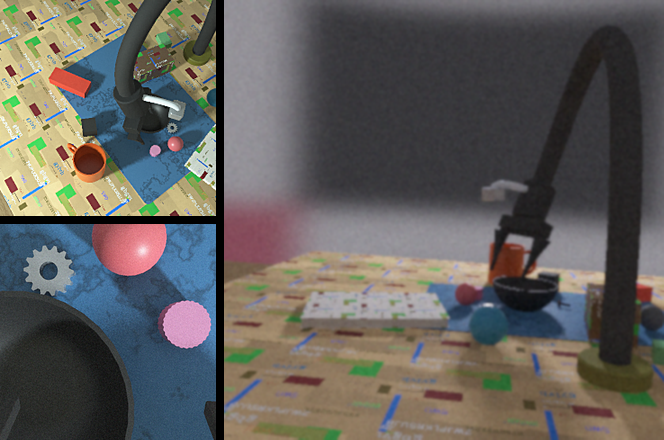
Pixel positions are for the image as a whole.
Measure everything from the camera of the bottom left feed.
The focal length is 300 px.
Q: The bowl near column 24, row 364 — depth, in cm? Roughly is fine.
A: Approx. 20 centimeters.
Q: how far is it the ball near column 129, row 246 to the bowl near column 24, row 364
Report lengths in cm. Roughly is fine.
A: Approx. 10 centimeters.
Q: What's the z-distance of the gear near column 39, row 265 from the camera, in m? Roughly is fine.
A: Approx. 0.19 meters.
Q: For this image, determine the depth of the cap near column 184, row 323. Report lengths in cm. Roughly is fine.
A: Approx. 17 centimeters.
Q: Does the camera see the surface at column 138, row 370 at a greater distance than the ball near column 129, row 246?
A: Yep.
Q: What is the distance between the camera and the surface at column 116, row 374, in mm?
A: Approx. 167 millimeters.
